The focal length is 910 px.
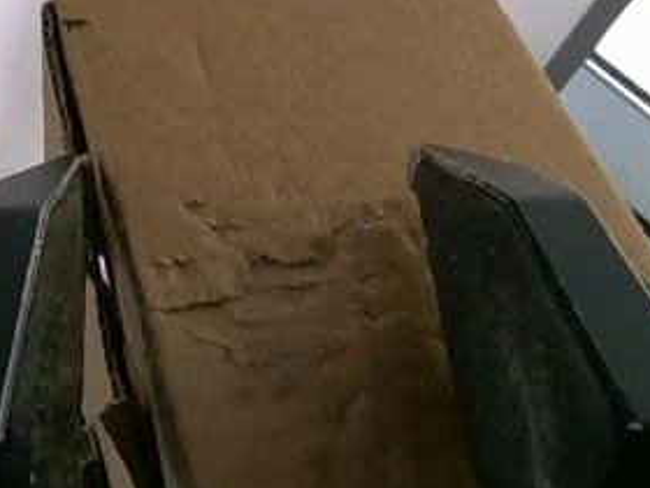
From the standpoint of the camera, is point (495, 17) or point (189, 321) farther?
point (495, 17)

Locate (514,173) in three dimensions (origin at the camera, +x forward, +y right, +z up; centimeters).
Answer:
(9.3, 1.8, 0.7)

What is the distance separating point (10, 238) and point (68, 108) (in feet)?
0.127

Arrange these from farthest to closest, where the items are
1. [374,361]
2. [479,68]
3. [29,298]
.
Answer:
[479,68] → [374,361] → [29,298]

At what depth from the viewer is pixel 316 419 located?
93 mm

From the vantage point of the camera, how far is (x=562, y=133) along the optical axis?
0.438 ft

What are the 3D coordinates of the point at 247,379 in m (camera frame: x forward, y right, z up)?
(0.093, -0.008, -0.013)

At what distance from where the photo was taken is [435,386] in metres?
0.099

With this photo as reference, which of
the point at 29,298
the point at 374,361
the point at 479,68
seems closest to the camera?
the point at 29,298

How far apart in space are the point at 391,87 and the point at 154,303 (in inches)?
1.90

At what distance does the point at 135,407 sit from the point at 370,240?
1.27 inches

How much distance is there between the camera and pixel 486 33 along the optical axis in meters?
0.142

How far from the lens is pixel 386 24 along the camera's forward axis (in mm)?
133

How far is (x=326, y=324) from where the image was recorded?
99 mm

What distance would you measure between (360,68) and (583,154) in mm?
34

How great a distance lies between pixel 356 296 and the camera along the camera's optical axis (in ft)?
0.335

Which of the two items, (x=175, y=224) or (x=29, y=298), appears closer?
(x=29, y=298)

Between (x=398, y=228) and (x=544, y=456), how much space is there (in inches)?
1.52

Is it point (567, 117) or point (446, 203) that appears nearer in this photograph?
point (446, 203)

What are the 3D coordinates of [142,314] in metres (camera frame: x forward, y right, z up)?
(0.095, -0.019, -0.007)

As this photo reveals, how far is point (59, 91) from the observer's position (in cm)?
11.7

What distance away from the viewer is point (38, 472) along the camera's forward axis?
0.069 meters
